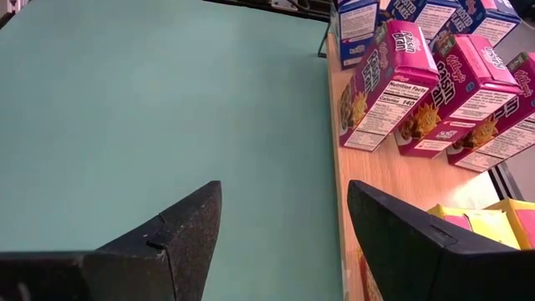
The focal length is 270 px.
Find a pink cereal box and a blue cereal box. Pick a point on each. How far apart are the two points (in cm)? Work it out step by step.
Pink cereal box: pixel (394, 78), depth ≈ 23.2 cm
Blue cereal box: pixel (486, 17), depth ≈ 31.0 cm
Gap across the image ≈ 16.9 cm
Depth gap = 31.0 - 23.2 = 7.8 cm
Total distance = sqrt(gap across the image^2 + depth gap^2) = sqrt(16.9^2 + 7.8^2) = 18.6 cm
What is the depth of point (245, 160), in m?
0.345
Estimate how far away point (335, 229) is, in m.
0.314
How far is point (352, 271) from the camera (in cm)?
25.0
